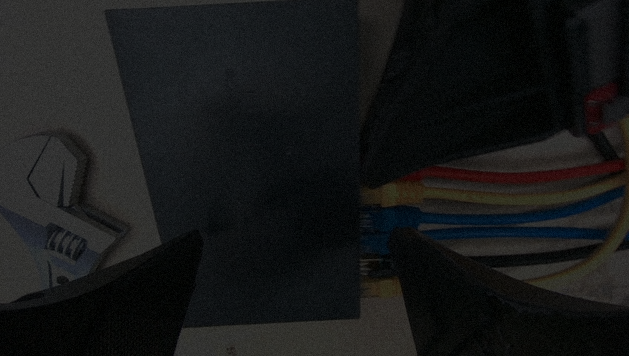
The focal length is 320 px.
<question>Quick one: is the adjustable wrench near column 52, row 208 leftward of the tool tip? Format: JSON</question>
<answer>{"value": true}</answer>
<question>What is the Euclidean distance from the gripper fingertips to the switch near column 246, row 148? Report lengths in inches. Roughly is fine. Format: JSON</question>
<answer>{"value_in": 2}</answer>
